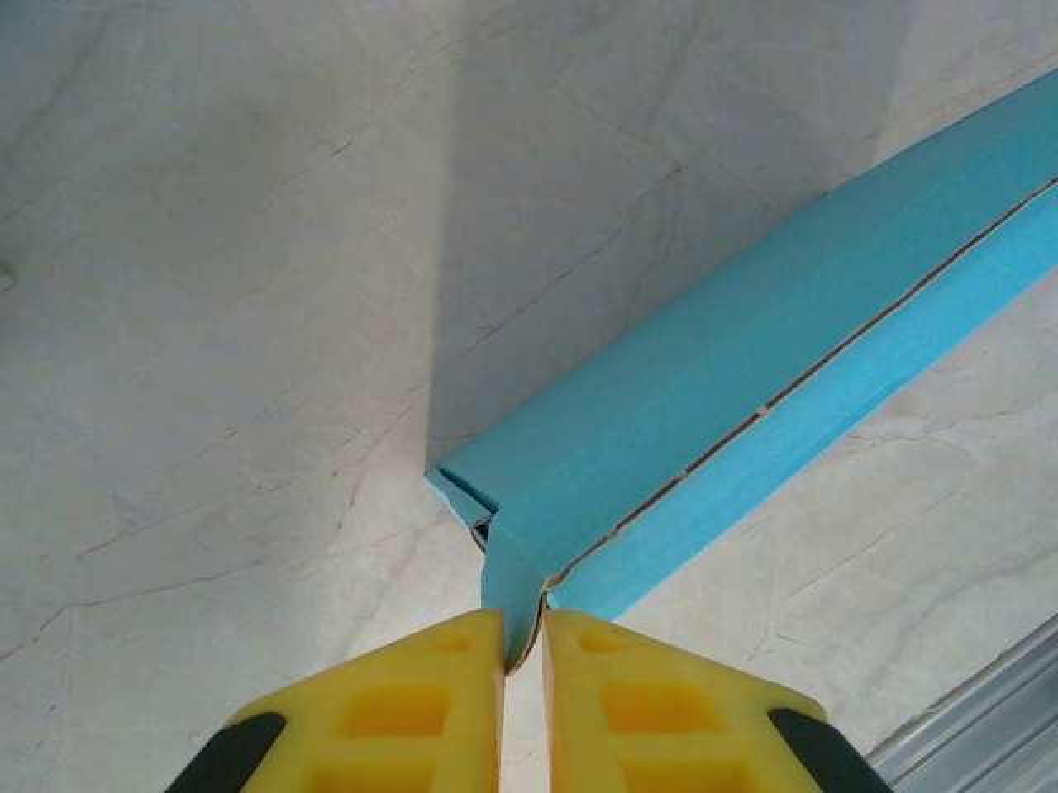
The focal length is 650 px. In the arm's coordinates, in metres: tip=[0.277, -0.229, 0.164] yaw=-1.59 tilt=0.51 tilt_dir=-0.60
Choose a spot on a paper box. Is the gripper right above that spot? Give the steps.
Paper box: pixel (622, 470)
Going straight down, the gripper lands at: (402, 486)
Offset right in the picture ≈ 0.024 m
Offset up in the picture ≈ 0.021 m
Picture right, in the arm's axes = (cos(yaw), sin(yaw)) = (cos(-1.59), sin(-1.59)) = (-0.019, -1.000)
Picture up, in the arm's axes = (-sin(yaw), cos(yaw)) = (1.000, -0.019)
Move = offset right × picture right + offset up × picture up = 0.024 × (-0.019, -1.000) + 0.021 × (1.000, -0.019) = (0.021, -0.024) m
New position = tip + move = (0.277, -0.229) + (0.021, -0.024) = (0.298, -0.253) m
Distance to move = √(0.021² + (-0.024)²) = 0.032 m
Lined up (within 0.02 m)? 0.032 ≥ 0.02, so no
